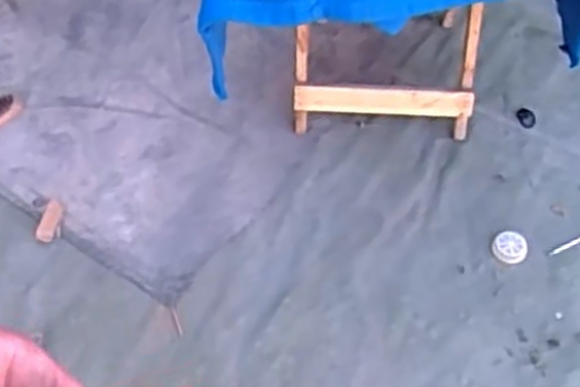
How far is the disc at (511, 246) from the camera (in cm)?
126.0
